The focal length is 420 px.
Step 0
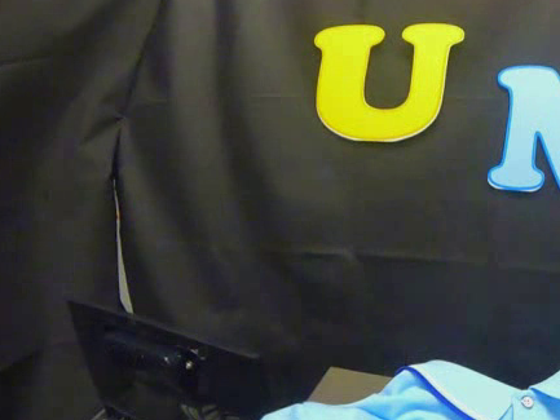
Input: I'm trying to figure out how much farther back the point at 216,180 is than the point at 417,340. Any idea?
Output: about 13.9 centimetres
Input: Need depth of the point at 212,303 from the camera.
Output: about 104.6 centimetres
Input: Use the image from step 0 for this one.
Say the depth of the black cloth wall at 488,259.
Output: about 77.7 centimetres
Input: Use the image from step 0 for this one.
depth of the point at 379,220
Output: about 89.2 centimetres
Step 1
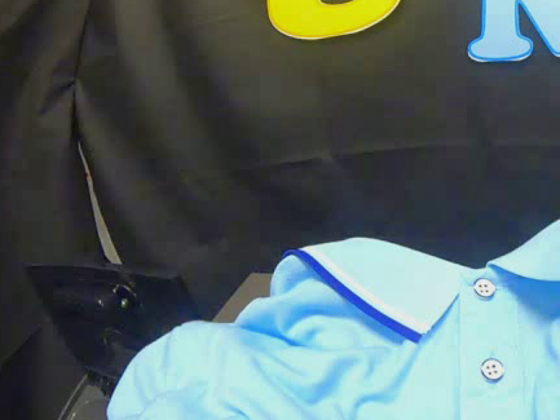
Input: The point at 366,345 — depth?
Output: about 17.2 centimetres
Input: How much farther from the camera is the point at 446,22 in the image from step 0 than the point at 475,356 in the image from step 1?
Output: 65.0 centimetres
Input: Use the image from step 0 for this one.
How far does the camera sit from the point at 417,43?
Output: about 82.7 centimetres
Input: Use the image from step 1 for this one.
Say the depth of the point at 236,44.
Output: about 84.9 centimetres
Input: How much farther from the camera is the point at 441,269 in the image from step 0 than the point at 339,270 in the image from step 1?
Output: 63.6 centimetres
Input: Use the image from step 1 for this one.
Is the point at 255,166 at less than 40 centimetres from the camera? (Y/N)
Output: N
